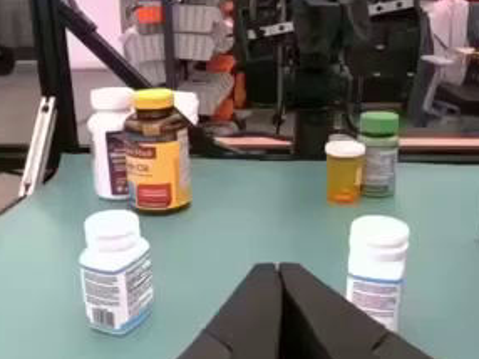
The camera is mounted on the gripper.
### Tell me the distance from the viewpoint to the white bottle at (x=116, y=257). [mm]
about 384mm

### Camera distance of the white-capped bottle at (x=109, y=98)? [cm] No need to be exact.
about 62cm

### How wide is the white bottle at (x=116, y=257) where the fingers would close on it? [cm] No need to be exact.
about 5cm

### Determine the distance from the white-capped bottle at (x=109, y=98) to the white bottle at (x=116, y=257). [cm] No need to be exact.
about 29cm

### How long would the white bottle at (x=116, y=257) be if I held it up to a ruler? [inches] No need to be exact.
about 4in

